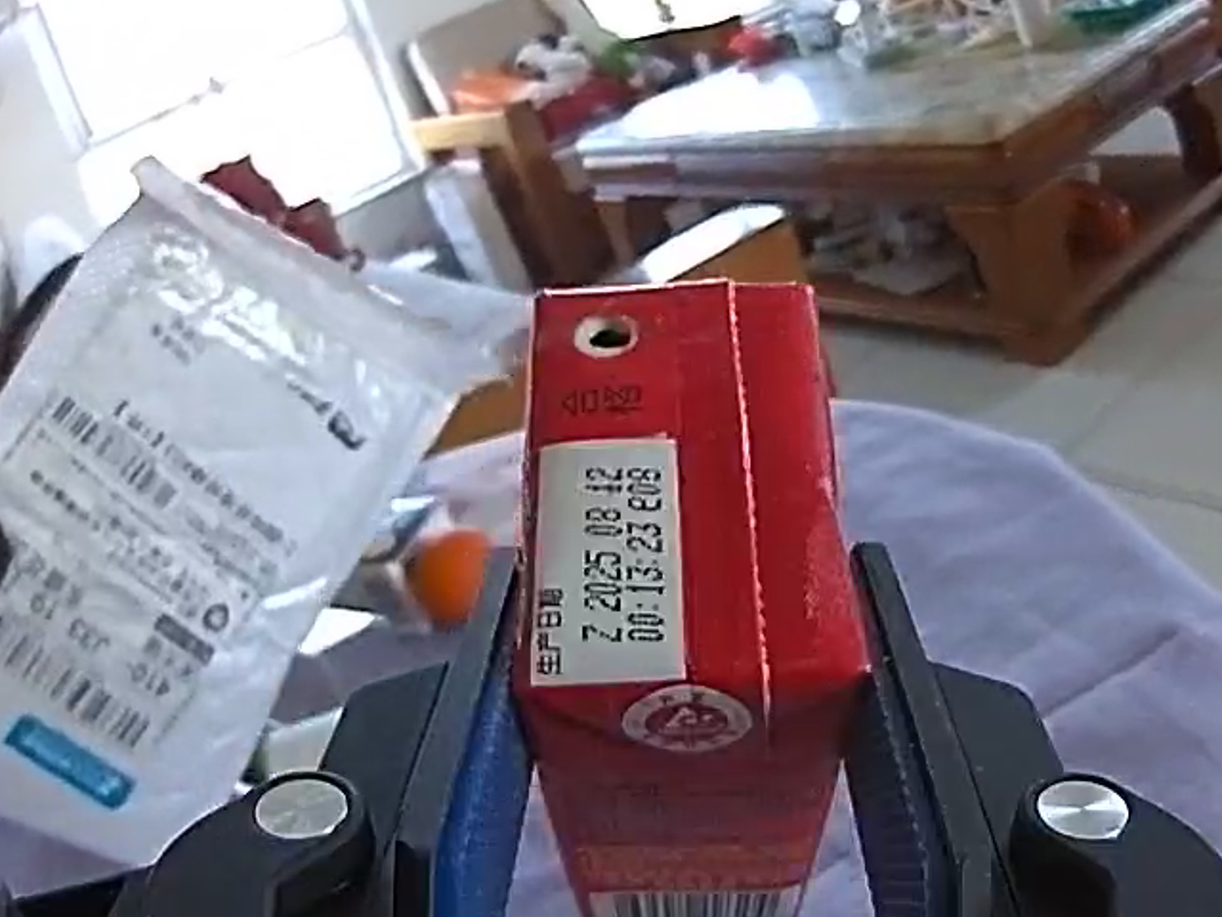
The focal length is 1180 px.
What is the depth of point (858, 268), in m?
2.509
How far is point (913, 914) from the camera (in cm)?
7.9
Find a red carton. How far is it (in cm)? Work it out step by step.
Position in the image: (692, 654)
Edge pixels: (526, 608), (856, 601)
Span in pixels = sqrt((856 - 526)**2 + (608 - 601)**2) = 330 px
Actual span ~ 3.0 cm
Depth = focal length * actual span / span in pixels = 1180 * 3.0 / 330 = 10.7 cm
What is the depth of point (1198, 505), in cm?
146.7
